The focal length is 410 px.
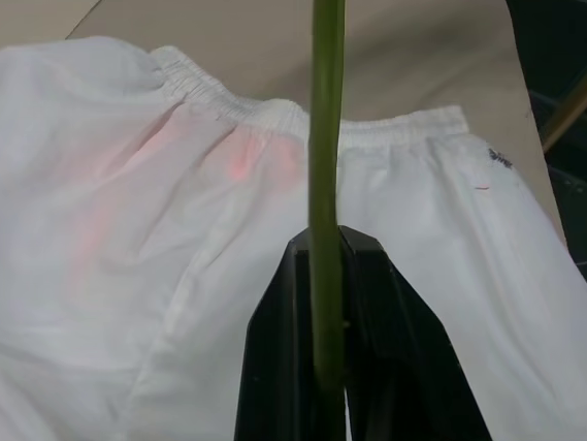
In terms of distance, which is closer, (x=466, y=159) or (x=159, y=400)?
(x=159, y=400)

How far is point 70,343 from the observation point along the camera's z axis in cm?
18.3

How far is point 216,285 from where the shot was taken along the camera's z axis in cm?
20.5

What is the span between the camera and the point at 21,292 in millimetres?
191

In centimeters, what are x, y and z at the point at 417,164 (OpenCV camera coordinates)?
(7.9, -3.6, 26.0)

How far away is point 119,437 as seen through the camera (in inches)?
6.47

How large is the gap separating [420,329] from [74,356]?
6.74 inches

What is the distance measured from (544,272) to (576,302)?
0.069ft

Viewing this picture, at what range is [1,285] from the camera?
19.0cm

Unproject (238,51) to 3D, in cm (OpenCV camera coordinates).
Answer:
(-4.5, -13.9, 33.2)

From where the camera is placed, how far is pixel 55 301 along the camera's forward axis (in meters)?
0.191

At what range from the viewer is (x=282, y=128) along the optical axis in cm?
26.2

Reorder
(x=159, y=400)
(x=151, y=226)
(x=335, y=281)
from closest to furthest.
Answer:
(x=335, y=281) < (x=159, y=400) < (x=151, y=226)

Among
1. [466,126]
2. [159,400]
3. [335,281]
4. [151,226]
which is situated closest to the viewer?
[335,281]

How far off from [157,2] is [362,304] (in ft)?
1.263

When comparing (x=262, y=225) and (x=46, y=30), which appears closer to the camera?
(x=262, y=225)

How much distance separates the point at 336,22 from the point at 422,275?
0.185 meters

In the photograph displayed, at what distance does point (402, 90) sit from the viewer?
0.328 meters

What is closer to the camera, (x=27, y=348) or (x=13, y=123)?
(x=27, y=348)

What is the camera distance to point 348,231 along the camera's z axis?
3.24 inches

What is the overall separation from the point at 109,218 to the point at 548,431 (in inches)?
9.36

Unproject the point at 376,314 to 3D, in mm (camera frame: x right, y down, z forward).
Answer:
(13, 15, 65)

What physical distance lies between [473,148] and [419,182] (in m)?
0.045
